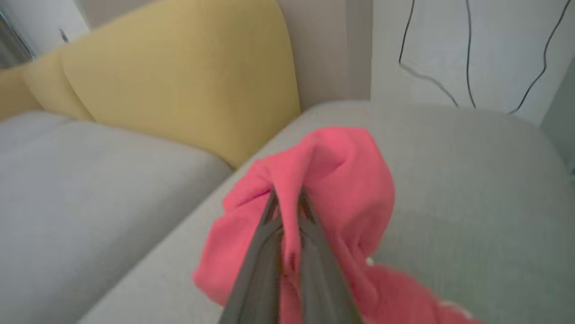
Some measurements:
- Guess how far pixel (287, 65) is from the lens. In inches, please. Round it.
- 23 in.
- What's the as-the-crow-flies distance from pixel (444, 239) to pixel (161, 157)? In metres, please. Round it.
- 0.59 m.
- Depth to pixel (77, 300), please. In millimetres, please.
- 330 mm.
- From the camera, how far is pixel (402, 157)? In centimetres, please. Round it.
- 34 cm.
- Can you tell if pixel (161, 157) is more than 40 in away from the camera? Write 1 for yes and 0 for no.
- 0
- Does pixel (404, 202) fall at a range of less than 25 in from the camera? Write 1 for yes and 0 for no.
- 1
